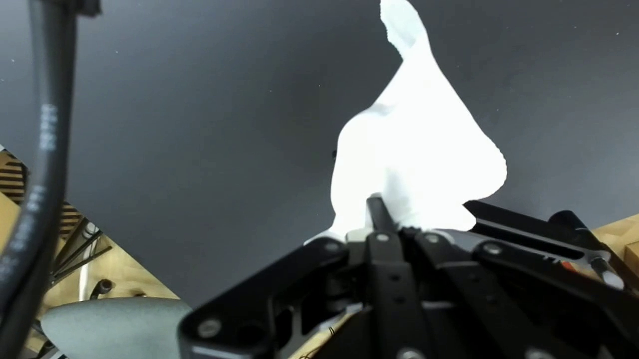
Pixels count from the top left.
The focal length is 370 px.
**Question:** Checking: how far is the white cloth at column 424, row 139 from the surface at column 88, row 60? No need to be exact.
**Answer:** 16 in

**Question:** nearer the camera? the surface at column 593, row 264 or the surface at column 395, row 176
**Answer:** the surface at column 395, row 176

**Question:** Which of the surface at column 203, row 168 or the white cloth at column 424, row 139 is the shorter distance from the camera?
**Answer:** the white cloth at column 424, row 139

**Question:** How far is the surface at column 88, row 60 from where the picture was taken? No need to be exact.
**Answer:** 16 in

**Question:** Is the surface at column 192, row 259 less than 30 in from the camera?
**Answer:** yep

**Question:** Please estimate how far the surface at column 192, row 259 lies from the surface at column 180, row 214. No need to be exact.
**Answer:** 4 in

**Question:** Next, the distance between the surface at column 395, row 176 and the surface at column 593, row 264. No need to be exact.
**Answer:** 9 in

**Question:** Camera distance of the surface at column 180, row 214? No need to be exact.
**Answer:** 22 in

